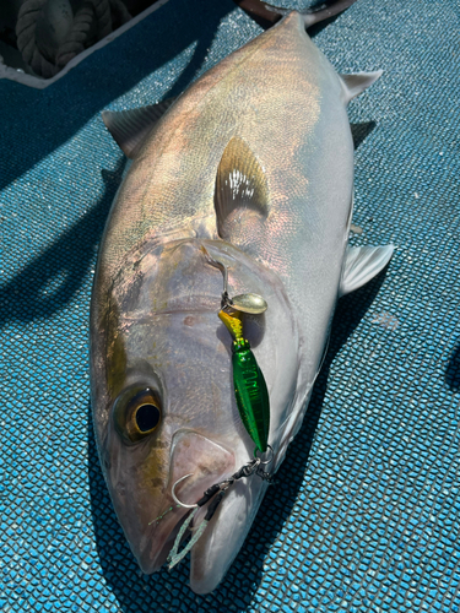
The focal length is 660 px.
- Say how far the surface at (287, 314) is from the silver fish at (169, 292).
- ~88 mm
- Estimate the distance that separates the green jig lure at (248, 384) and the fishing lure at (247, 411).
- That's roughly 17 mm.
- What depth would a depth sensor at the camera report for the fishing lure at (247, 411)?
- Around 419 mm.
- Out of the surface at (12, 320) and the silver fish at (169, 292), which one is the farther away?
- The more distant is the surface at (12, 320).
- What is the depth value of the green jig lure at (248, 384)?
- The depth is 421 mm.
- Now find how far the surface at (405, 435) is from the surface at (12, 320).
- It's about 392 mm.
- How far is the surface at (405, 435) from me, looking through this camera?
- 537 mm.
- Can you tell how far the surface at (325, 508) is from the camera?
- Around 510 mm.
